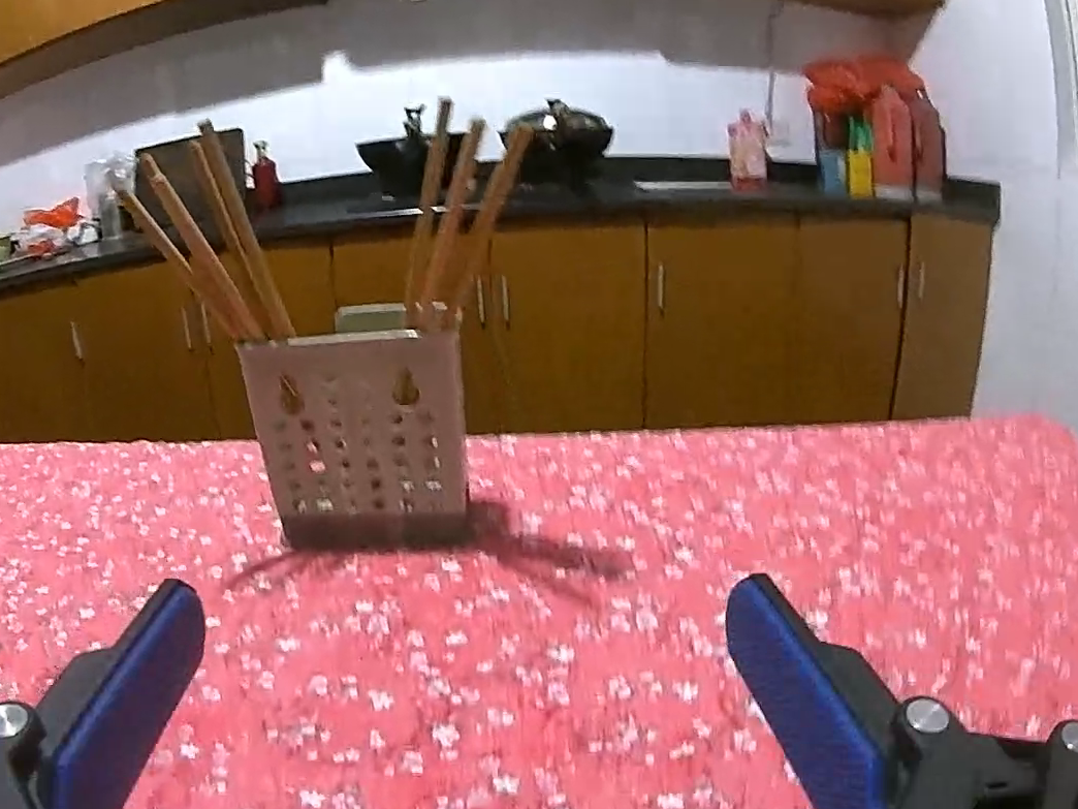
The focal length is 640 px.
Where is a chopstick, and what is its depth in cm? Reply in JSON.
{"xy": [238, 231], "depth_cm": 32.8}
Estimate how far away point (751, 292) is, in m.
1.49
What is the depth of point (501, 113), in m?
1.87
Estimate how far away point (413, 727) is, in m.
0.27
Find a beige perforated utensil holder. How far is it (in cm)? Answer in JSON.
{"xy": [357, 418], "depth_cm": 37.6}
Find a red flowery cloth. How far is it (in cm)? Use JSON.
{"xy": [483, 791], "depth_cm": 22.9}
